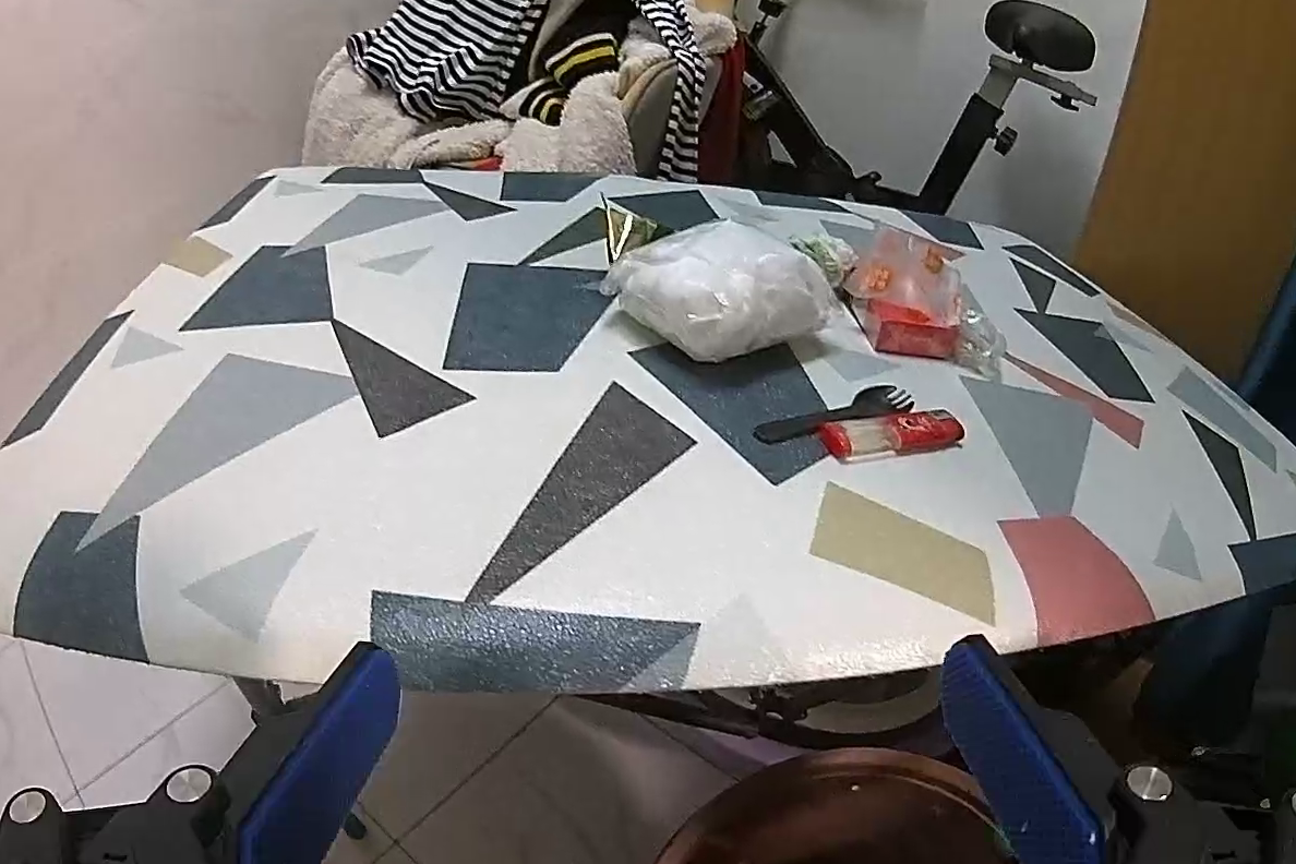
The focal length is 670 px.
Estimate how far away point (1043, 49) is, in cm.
82.7
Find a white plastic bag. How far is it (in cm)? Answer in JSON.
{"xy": [721, 288], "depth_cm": 35.2}
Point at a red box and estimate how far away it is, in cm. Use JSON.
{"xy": [897, 327], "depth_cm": 41.3}
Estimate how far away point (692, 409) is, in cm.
34.3
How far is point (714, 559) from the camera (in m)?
0.26
